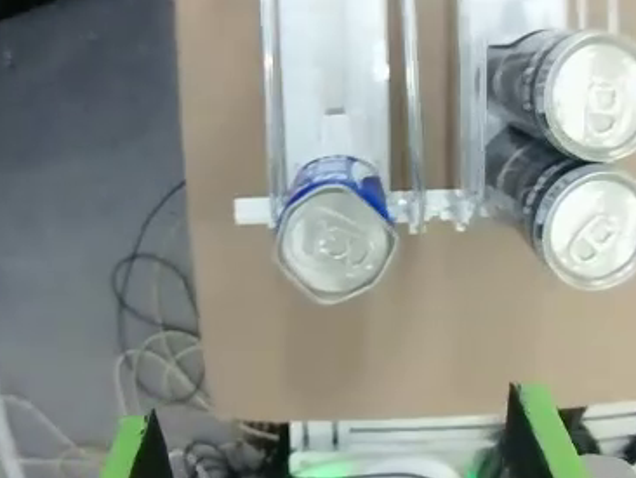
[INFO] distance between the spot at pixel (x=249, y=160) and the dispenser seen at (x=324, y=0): 11 centimeters
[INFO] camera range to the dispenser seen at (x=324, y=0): 37 centimeters
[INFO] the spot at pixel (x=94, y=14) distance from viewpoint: 125 centimeters
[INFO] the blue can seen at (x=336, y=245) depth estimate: 27 centimeters
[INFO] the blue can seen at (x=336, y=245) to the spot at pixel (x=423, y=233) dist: 16 centimeters
